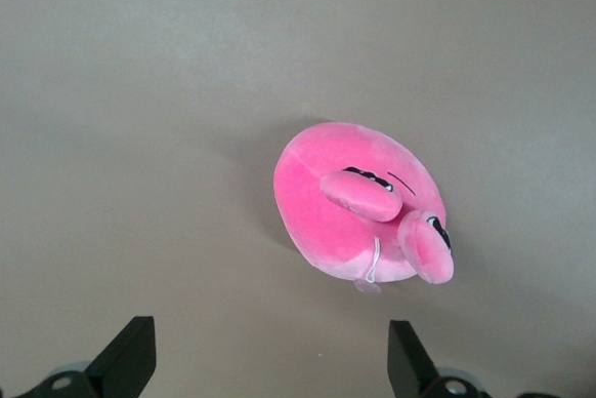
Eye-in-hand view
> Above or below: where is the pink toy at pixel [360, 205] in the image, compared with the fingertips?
above
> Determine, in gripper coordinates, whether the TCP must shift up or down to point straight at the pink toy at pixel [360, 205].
up
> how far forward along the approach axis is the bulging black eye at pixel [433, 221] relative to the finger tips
14.9 centimeters
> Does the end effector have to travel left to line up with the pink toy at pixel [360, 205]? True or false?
false
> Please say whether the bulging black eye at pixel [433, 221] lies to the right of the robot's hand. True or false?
true
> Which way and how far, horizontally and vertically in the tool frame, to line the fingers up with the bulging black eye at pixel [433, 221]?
right: 11.7 centimeters; up: 2.8 centimeters
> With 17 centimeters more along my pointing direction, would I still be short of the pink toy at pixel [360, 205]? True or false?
false
